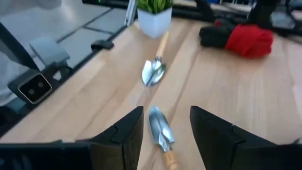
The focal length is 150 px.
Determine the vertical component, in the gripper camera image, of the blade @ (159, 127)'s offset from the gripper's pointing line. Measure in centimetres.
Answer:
8 centimeters down
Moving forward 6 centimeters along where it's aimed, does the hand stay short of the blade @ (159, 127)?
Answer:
yes
